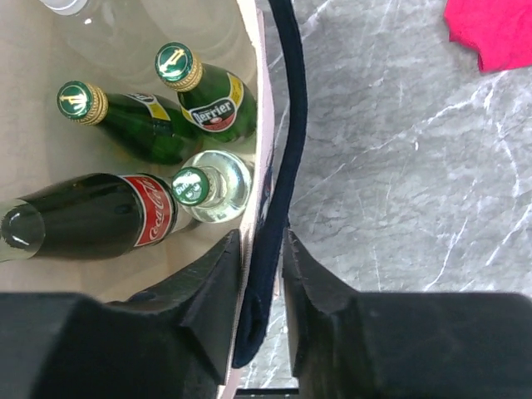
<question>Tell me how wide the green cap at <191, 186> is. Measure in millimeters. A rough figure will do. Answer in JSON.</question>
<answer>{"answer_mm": 26}</answer>
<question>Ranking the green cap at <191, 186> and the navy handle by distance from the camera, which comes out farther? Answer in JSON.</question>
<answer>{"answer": "green cap"}</answer>
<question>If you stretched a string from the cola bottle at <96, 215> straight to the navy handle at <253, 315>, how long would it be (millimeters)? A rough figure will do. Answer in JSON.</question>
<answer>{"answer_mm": 126}</answer>
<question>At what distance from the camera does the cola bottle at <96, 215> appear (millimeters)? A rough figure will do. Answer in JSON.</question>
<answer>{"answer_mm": 197}</answer>
